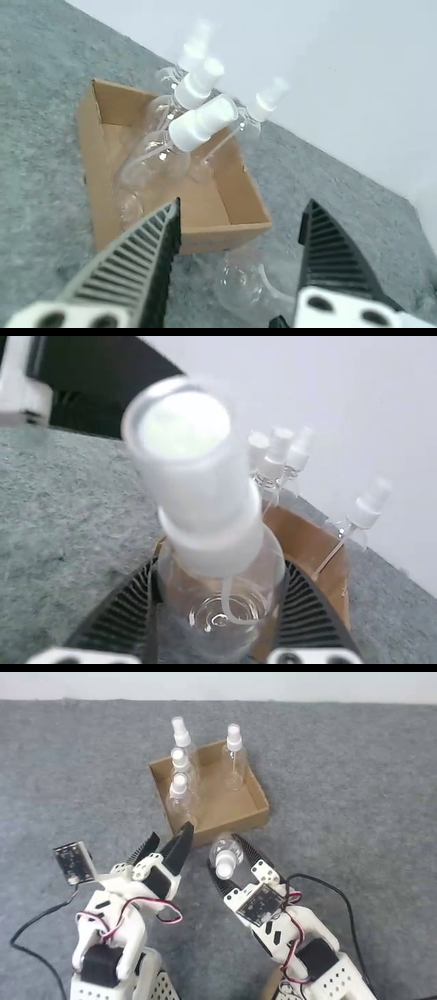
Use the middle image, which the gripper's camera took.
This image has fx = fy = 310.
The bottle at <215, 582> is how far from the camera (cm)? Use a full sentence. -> The distance between the lens and the bottle at <215, 582> is 10.4 cm.
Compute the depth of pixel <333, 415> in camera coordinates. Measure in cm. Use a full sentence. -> Measured from the camera, pixel <333, 415> is 44.9 cm away.
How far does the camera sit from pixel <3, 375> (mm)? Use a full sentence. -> The range from the camera to pixel <3, 375> is 75 mm.
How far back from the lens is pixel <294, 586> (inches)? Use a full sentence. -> From the lens, pixel <294, 586> is about 4.2 in away.
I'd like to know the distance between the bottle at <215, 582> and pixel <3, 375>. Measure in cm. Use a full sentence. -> A straight line from the bottle at <215, 582> to pixel <3, 375> would be 8.3 cm long.
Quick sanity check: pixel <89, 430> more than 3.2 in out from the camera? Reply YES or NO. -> YES.
